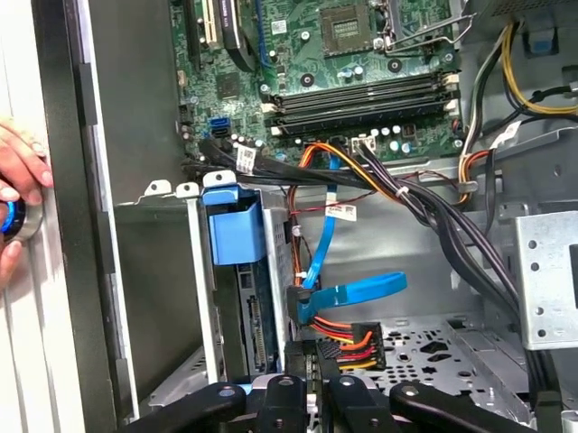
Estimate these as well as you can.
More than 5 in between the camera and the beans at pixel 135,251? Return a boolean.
Not visible.
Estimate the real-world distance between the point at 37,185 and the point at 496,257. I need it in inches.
~16.5 in.
